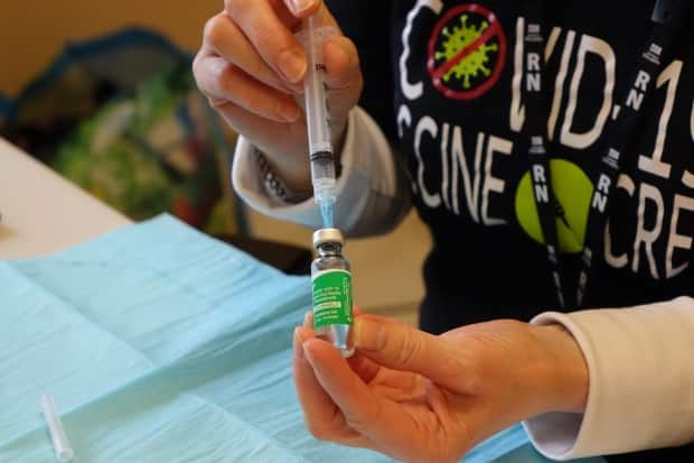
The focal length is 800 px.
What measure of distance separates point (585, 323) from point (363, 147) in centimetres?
31

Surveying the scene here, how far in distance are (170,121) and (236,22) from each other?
3.65 ft

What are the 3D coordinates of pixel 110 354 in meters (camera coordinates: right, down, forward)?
(-0.18, 0.09, 0.61)

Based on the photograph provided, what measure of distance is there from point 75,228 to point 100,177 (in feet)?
2.72

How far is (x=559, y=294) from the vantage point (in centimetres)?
68

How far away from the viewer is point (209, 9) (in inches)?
72.6

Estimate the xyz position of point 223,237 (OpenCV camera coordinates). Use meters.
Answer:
(-0.15, 0.01, 0.98)

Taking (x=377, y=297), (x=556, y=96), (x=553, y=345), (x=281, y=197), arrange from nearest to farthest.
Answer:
(x=553, y=345) → (x=556, y=96) → (x=281, y=197) → (x=377, y=297)

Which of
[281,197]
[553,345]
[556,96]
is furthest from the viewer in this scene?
[281,197]

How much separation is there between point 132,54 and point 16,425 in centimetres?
131

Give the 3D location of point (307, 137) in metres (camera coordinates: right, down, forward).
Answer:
(-0.03, -0.08, 0.68)

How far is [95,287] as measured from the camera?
693 millimetres

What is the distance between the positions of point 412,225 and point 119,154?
2.11 feet

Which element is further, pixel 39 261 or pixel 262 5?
pixel 39 261

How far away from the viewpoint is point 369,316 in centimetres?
44

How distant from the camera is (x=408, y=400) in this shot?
19.3 inches

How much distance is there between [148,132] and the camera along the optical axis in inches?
63.6

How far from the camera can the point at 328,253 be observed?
0.45 metres

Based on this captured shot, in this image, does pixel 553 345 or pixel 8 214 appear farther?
pixel 8 214

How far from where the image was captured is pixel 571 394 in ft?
1.69

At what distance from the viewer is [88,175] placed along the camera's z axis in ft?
5.15

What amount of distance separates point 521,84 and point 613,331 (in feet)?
0.74
